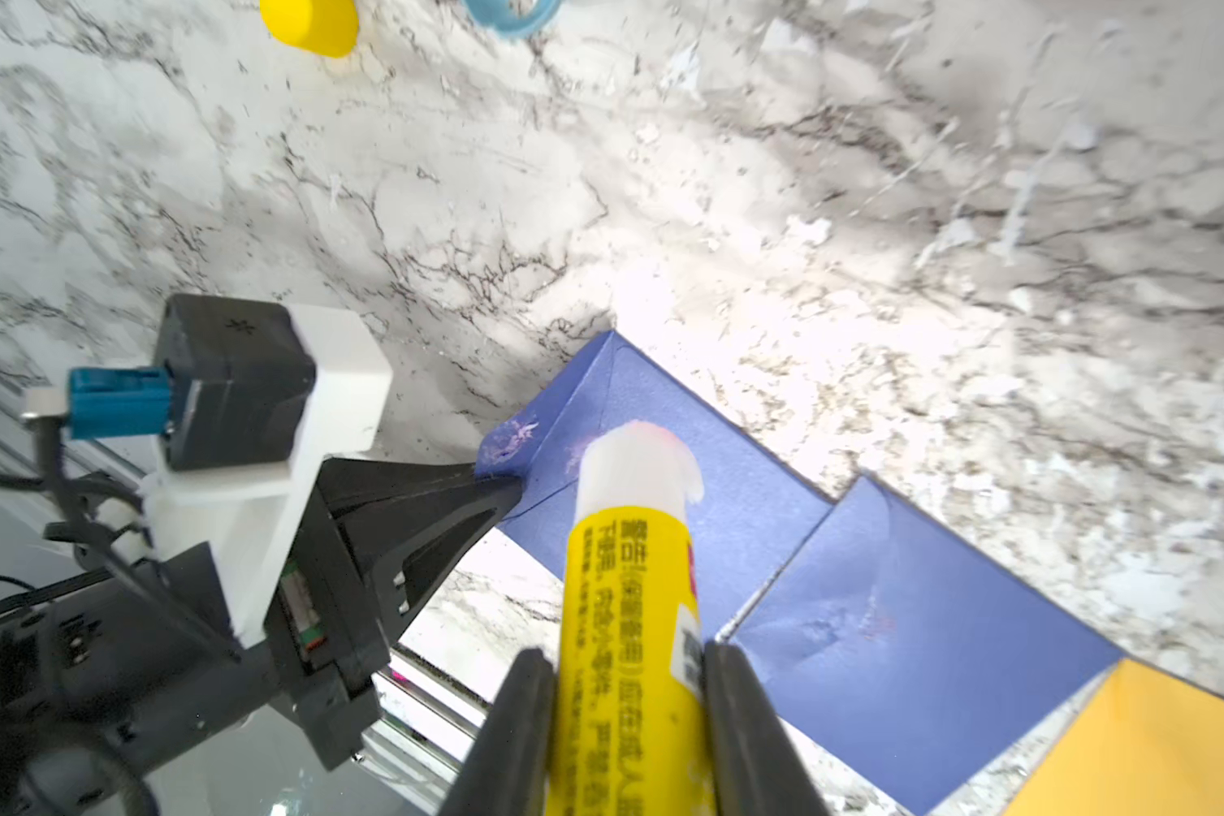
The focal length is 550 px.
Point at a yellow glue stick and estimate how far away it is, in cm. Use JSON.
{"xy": [629, 784], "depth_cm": 6.1}
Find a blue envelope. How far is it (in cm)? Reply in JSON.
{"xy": [911, 655], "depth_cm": 22.2}
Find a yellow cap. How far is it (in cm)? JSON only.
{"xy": [310, 9], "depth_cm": 20.8}
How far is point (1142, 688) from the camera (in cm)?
20.0
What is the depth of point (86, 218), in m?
0.301
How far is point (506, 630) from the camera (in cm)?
28.5
